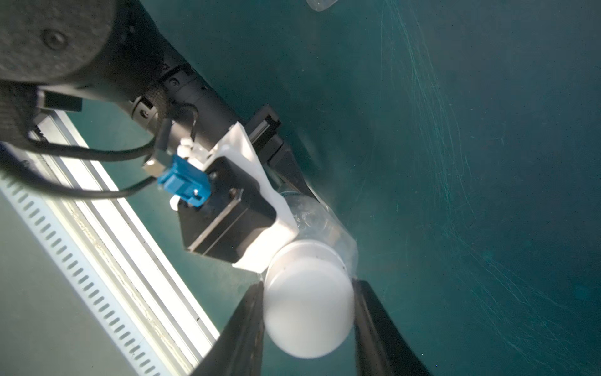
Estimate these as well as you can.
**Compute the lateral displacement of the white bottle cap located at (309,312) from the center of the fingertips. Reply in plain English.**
0.3 cm right, roughly.

